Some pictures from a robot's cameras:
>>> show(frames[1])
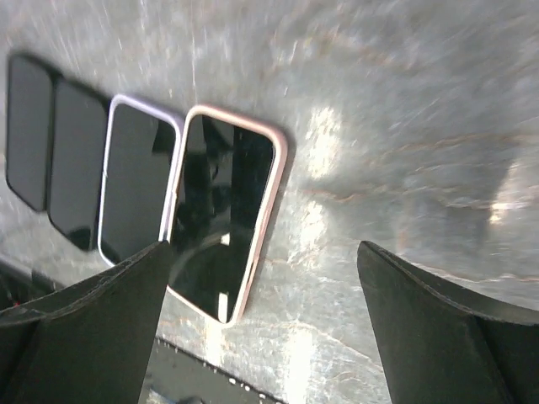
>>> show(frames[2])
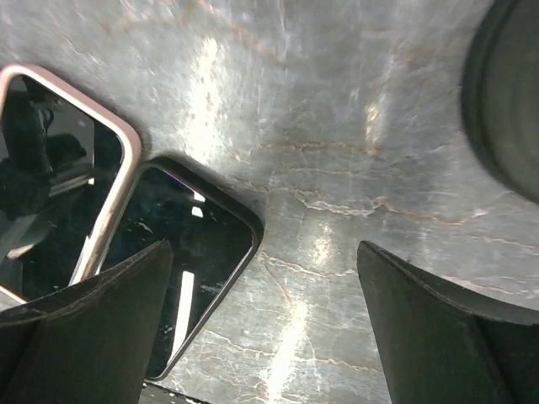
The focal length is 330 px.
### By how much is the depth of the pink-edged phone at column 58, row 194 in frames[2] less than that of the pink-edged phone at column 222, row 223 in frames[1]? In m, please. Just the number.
0.045

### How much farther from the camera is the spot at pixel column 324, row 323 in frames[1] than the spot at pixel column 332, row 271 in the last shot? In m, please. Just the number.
0.035

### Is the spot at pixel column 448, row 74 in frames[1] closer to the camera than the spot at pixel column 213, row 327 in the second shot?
Yep.

